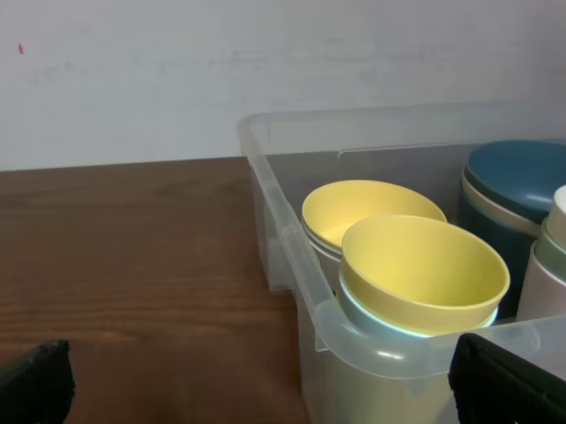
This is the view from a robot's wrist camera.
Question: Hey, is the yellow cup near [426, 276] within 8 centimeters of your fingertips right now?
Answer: no

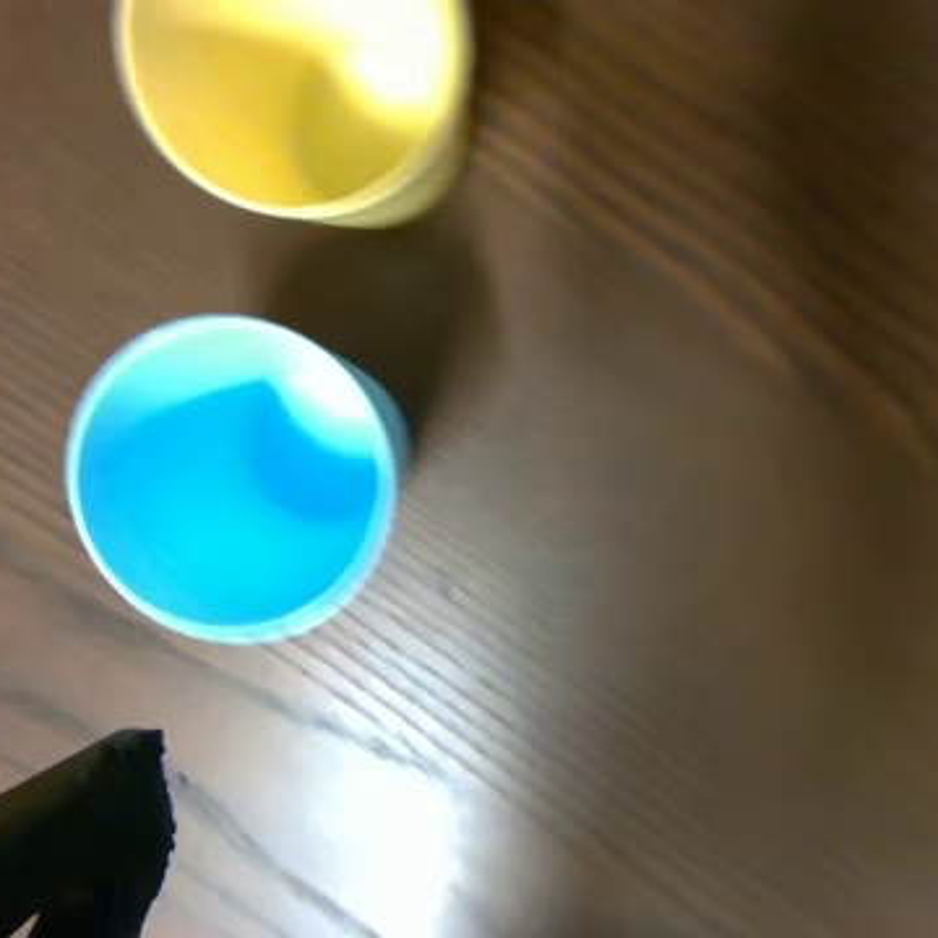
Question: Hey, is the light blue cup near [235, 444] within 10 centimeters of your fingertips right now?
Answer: no

